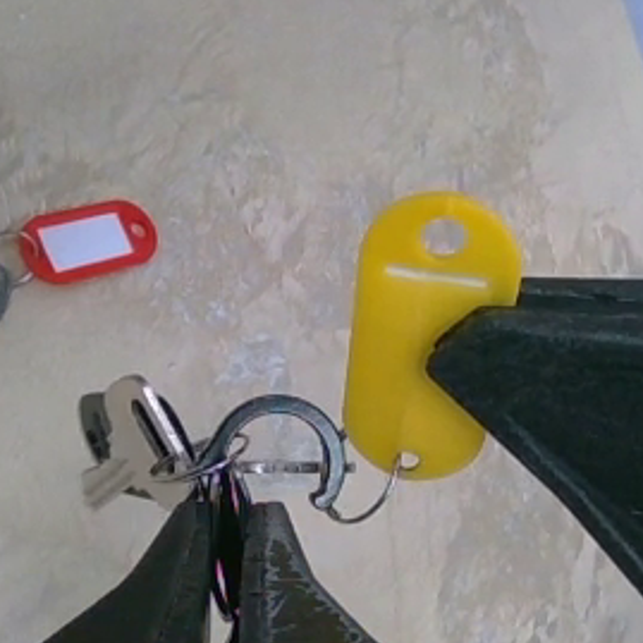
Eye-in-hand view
Jaw opening for the red-tag key at <89, 240>? In meters, please. Round it. Format: JSON -> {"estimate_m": 0.02}
Distance of the yellow tag at <441, 256> from the lens? In meters, please. Round it. Format: JSON -> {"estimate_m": 0.13}
Along the viewing direction, how far away is the red-tag key at <89, 240>? In meters, please. Round it. Format: JSON -> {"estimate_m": 0.28}
